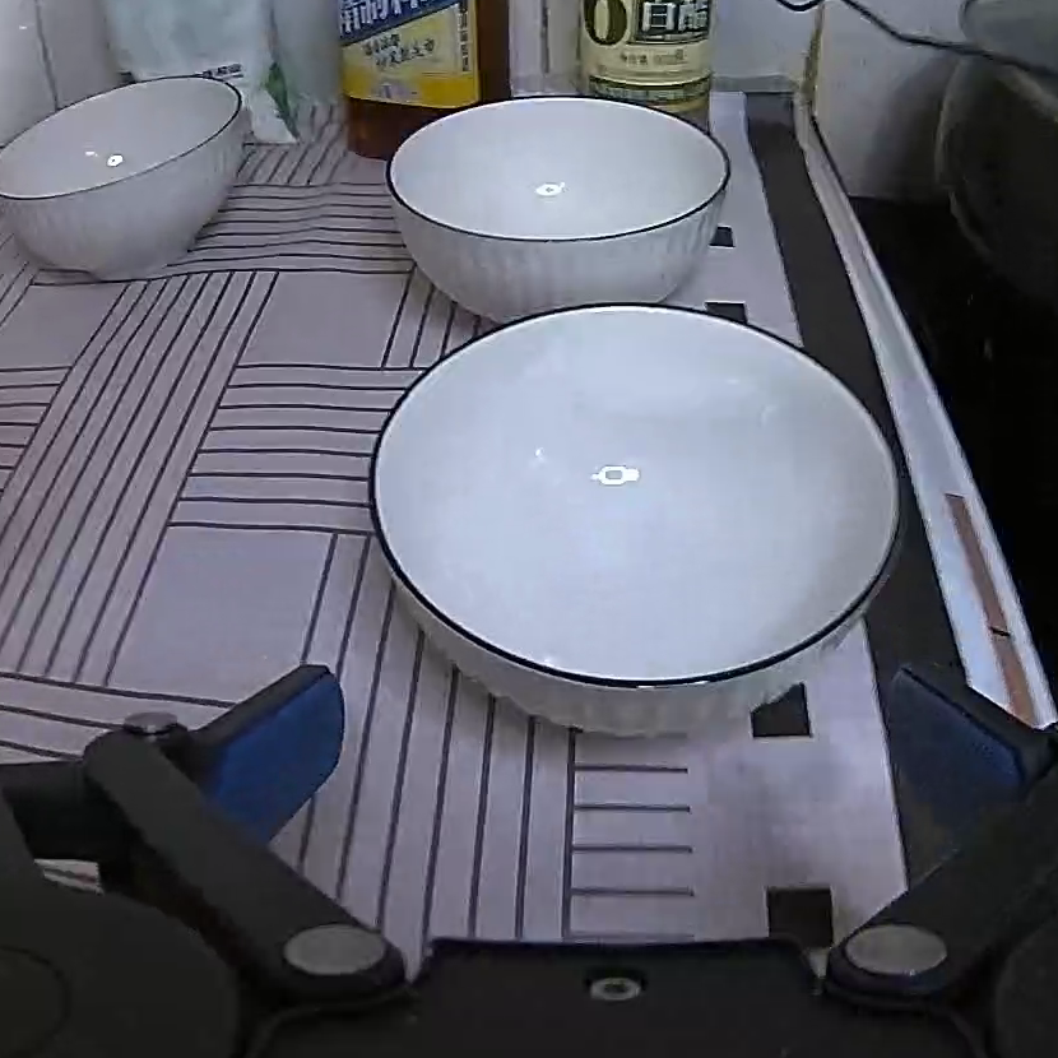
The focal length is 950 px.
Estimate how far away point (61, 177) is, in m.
0.370
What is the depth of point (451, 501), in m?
0.225
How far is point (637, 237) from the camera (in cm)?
27.8
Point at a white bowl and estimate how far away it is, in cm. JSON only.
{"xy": [629, 515], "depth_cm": 24.6}
